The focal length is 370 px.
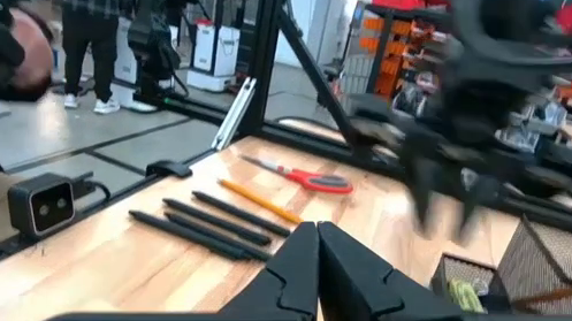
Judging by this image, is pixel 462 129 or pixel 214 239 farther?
pixel 214 239

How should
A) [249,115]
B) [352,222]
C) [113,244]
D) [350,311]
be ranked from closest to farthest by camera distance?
[350,311] < [113,244] < [352,222] < [249,115]

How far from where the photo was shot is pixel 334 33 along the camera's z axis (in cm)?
451.7

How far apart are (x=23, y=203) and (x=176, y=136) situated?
2.861m

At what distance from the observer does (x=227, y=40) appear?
3505 millimetres

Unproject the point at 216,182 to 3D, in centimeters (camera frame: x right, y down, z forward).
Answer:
(-9.3, 3.0, 50.4)

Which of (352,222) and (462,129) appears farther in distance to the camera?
(352,222)

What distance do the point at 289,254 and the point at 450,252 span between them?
1.386 ft

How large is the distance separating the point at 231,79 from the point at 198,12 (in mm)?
679

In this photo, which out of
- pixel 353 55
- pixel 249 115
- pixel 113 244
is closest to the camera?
pixel 113 244

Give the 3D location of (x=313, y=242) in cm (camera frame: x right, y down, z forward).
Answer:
(0.7, 1.9, 8.8)

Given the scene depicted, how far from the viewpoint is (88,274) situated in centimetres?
30.4

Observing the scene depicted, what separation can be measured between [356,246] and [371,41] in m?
2.567

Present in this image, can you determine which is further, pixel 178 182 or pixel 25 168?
pixel 25 168

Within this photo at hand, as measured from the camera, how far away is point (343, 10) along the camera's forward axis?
4420mm

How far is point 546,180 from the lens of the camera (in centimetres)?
29.7

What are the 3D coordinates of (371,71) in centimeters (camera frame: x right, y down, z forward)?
(55.5, -57.7, 247.0)

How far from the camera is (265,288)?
0.218 feet

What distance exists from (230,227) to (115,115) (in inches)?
127.27

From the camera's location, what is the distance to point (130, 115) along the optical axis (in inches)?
131.03

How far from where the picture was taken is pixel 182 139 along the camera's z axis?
3.024 metres

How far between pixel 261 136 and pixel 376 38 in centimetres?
198.1

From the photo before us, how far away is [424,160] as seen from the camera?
0.971ft
